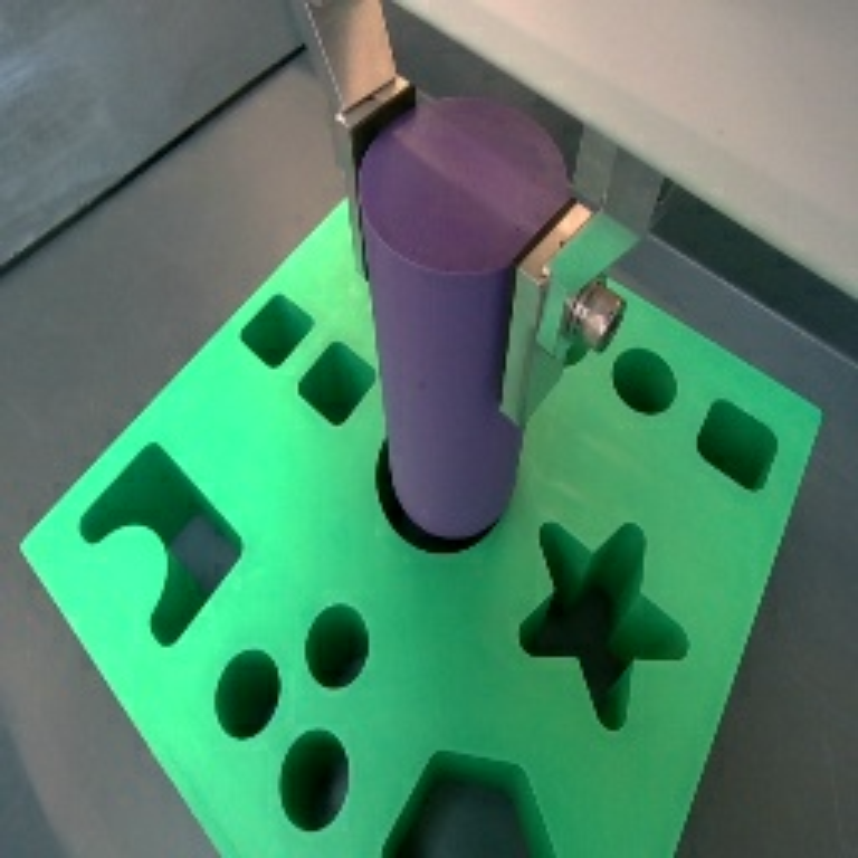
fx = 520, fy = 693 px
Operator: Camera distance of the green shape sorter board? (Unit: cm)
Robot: The estimated depth of the green shape sorter board from the camera is 19.3 centimeters.
